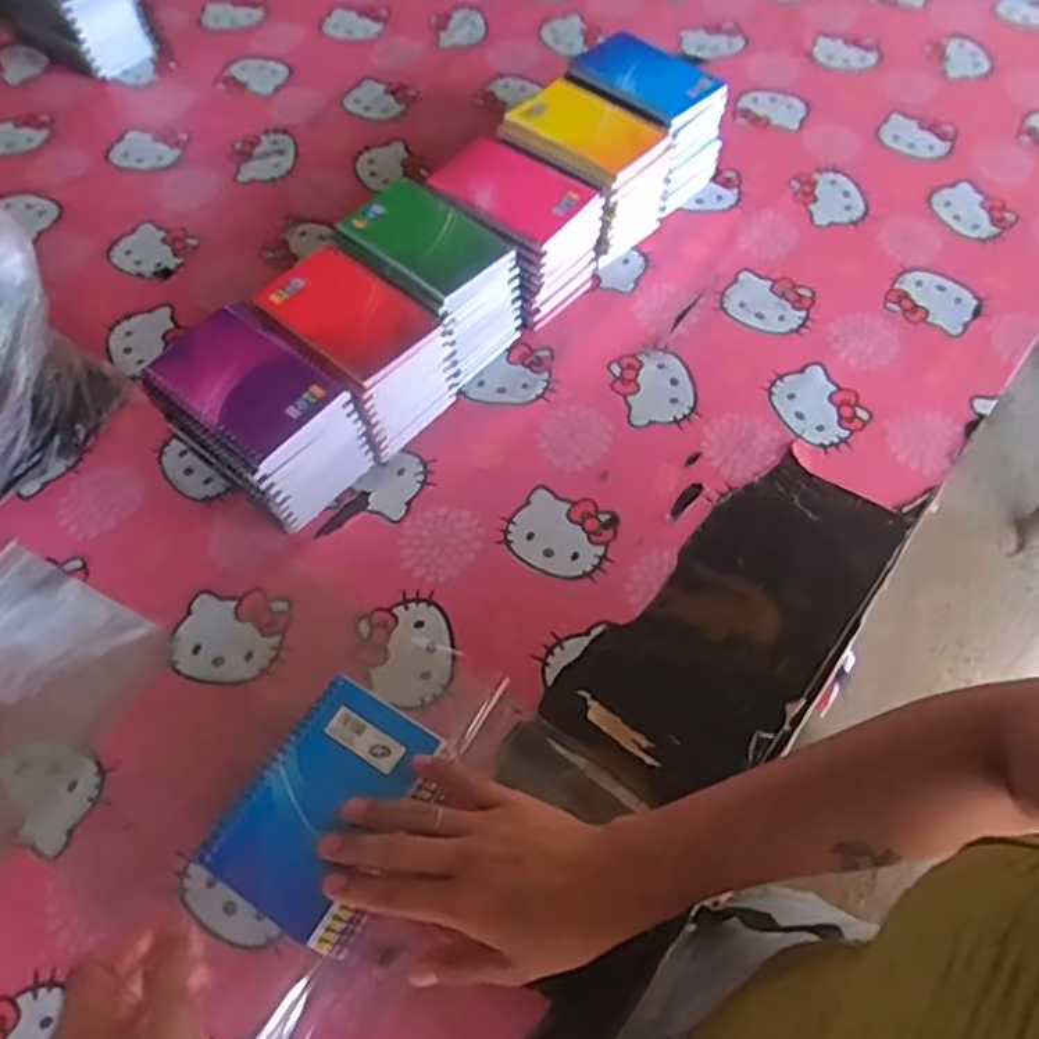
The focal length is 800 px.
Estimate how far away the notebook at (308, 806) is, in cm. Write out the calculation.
Opposite edges: (405, 714), (262, 916)
Real span ≈ 14.6 cm
Apparent span = sqrt((405 - 262)^2 + (916 - 714)^2) = 247 px
Distance = focal length * real span / apparent span = 800 * 14.6 / 247 = 47.3 cm
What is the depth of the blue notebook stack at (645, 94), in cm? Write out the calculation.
Opposite edges: (609, 36), (709, 181)
Real span ≈ 17.3 cm
Apparent span = sqrt((709 - 609)^2 + (181 - 36)^2) = 176 px
Distance = focal length * real span / apparent span = 800 * 17.3 / 176 = 78.6 cm
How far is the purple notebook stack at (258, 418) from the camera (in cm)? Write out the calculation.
Opposite edges: (184, 333), (344, 493)
Real span ≈ 17.1 cm
Apparent span = sqrt((344 - 184)^2 + (493 - 333)^2) = 226 px
Distance = focal length * real span / apparent span = 800 * 17.1 / 226 = 60.5 cm
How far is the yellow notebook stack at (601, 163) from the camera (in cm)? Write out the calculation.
Opposite edges: (547, 85), (655, 229)
Real span ≈ 17.1 cm
Apparent span = sqrt((655 - 547)^2 + (229 - 85)^2) = 180 px
Distance = focal length * real span / apparent span = 800 * 17.1 / 180 = 76.0 cm
